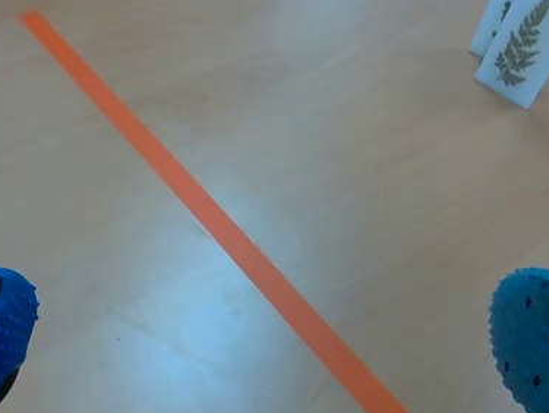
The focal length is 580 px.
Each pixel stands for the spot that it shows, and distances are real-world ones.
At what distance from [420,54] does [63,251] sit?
36.8 cm

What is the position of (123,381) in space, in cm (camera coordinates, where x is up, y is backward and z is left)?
(-9.7, -30.5, 8.3)

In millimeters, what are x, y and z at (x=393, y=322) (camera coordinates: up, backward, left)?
(-72, -356, -72)

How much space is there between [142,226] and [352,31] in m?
0.297

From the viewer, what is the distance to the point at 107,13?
1.736 ft

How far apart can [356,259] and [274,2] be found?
0.304 m

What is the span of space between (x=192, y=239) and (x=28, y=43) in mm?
251

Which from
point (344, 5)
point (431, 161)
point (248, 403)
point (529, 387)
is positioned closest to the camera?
point (529, 387)

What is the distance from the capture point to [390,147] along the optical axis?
0.462 m

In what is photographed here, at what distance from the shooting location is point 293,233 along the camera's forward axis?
1.281 feet

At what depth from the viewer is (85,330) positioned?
0.322 meters

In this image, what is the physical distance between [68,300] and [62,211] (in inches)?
2.78

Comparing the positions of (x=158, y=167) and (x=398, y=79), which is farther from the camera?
(x=398, y=79)

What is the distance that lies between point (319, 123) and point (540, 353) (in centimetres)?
38.0

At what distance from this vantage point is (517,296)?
0.105 metres

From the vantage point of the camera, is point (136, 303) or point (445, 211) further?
point (445, 211)

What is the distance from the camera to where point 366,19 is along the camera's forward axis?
57.5 cm

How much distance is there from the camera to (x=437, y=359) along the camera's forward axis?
343 millimetres

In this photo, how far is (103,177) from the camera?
0.400 meters

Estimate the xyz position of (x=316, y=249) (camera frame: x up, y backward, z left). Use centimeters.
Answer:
(-2.9, -38.5, -2.7)

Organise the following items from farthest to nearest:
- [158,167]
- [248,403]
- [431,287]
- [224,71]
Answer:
[224,71] > [158,167] > [431,287] > [248,403]

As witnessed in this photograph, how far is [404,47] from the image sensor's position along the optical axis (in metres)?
0.555

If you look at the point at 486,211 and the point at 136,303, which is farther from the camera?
the point at 486,211
